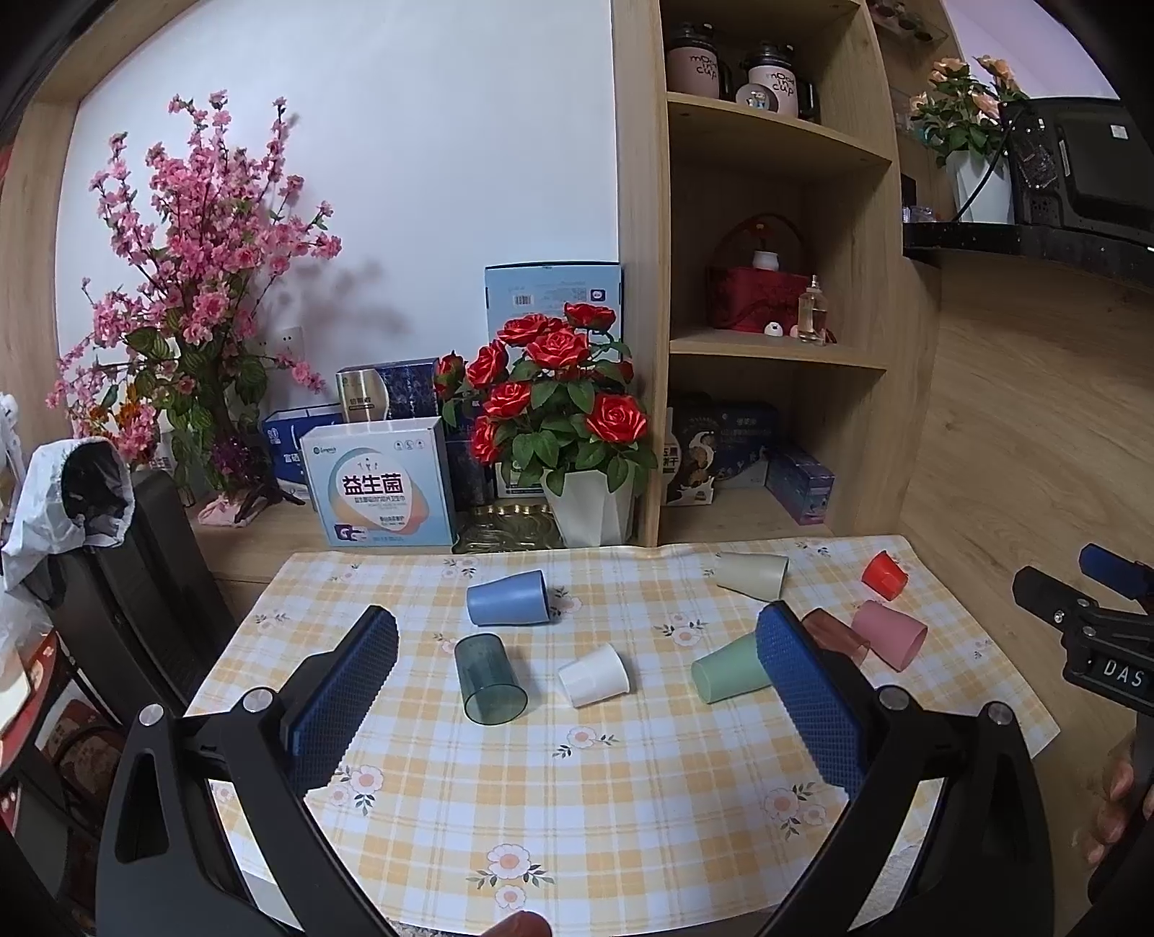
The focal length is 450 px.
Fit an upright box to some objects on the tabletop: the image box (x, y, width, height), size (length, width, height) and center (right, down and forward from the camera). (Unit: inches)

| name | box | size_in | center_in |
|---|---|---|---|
| dark green transparent cup | [454, 633, 74, 92] | [3.3, 2.6, 2.6] | [-3.8, 9.3, 17.6] |
| white cup | [558, 644, 72, 64] | [2.6, 1.6, 2.4] | [0.7, 9.4, 17.6] |

